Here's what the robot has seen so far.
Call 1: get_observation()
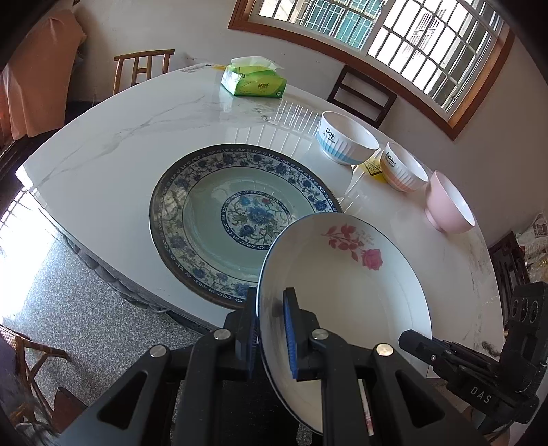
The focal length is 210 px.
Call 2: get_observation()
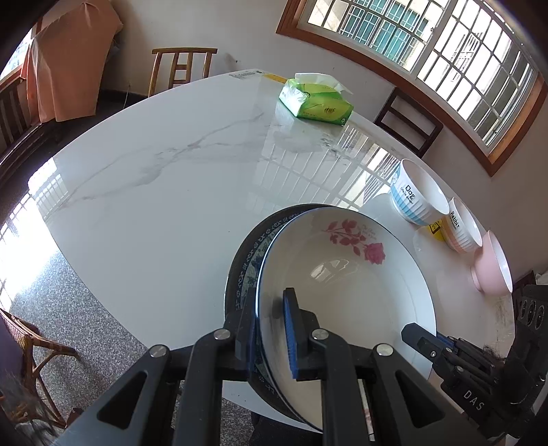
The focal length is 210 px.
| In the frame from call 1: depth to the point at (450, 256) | 316 millimeters. |
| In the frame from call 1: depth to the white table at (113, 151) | 210 millimeters. |
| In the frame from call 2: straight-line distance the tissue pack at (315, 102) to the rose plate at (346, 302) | 349 millimeters. |
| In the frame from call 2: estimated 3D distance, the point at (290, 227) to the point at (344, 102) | 363 millimeters. |
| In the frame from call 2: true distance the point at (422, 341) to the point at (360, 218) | 119 millimeters. |
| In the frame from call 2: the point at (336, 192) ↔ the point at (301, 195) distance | 56 millimeters. |
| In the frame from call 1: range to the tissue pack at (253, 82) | 364 millimeters. |
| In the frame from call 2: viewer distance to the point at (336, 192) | 259 millimeters. |
